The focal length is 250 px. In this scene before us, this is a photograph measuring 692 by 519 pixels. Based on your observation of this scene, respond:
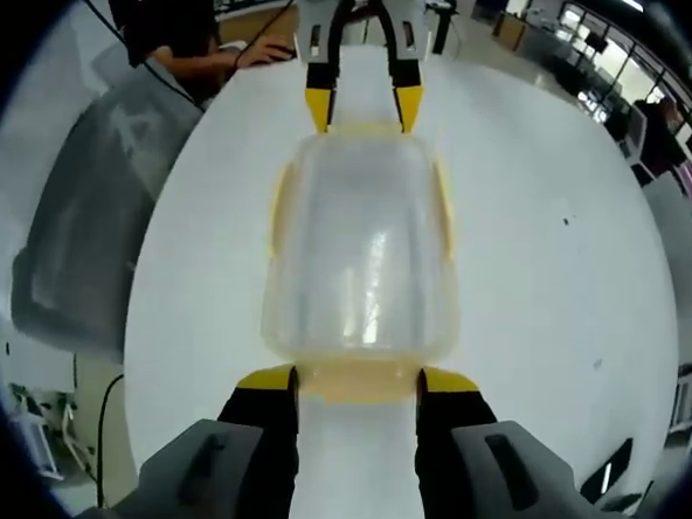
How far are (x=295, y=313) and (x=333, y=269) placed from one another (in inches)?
1.71

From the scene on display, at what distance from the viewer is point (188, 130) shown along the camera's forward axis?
33.6 cm

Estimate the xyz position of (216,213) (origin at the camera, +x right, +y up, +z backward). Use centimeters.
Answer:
(-15.0, 5.3, -25.7)

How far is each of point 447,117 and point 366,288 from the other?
314 mm

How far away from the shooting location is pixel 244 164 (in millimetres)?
283

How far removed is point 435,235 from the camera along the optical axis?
0.193 m

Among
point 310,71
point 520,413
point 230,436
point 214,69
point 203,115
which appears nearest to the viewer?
point 230,436

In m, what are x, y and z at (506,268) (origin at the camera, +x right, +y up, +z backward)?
(0.173, -0.009, -0.228)

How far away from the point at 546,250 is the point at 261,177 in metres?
0.363

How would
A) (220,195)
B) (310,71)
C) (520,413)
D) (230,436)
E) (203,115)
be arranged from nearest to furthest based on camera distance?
(230,436)
(310,71)
(520,413)
(220,195)
(203,115)

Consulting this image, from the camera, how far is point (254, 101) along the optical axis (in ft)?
1.124

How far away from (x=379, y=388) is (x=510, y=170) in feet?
1.100

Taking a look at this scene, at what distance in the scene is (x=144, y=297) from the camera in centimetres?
22.0

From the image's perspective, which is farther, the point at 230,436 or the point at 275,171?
the point at 275,171

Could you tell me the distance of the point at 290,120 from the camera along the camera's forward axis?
0.313 meters

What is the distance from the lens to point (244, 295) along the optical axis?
22.2 cm

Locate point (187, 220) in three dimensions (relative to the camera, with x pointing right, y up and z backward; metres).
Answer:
(-0.193, 0.047, -0.255)

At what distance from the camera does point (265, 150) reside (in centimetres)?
29.1

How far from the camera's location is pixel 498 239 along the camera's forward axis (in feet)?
0.789

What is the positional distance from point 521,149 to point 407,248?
12.42 inches

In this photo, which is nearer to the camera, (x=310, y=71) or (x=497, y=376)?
(x=310, y=71)

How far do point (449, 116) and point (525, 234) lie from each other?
218mm

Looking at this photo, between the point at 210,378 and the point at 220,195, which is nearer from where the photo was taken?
the point at 210,378
